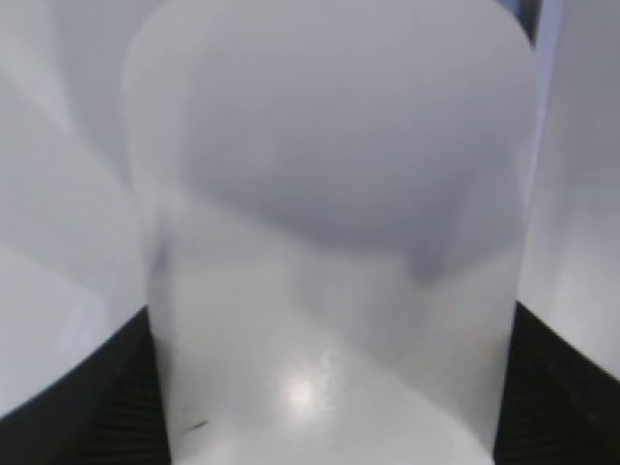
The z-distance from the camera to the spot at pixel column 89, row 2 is 10 cm.
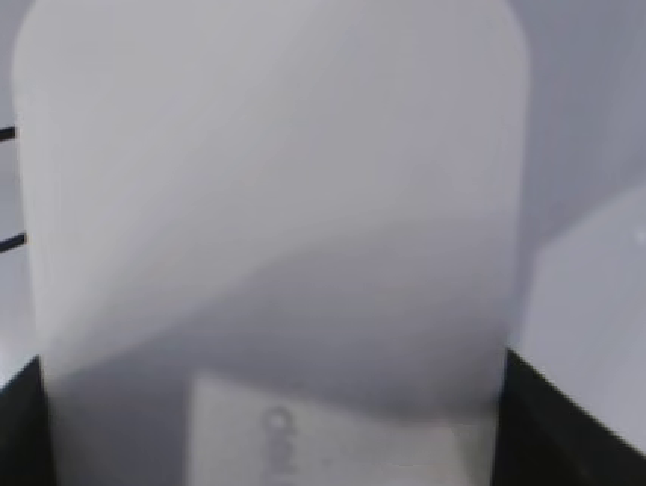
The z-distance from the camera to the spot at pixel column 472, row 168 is 9 cm.
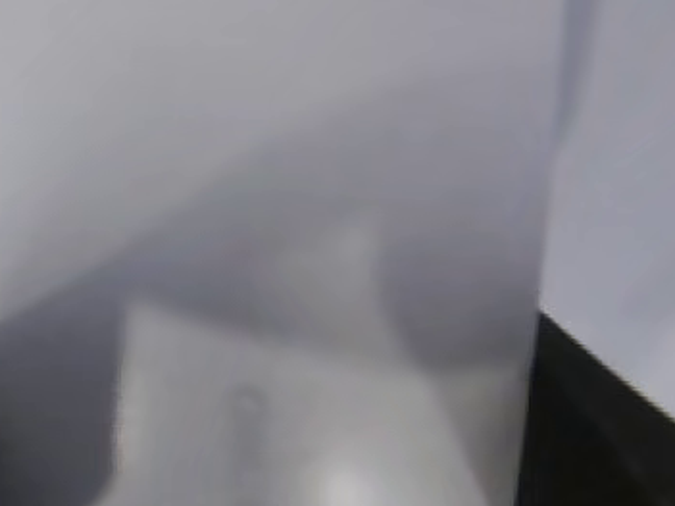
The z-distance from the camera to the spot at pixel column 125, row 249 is 9 cm.
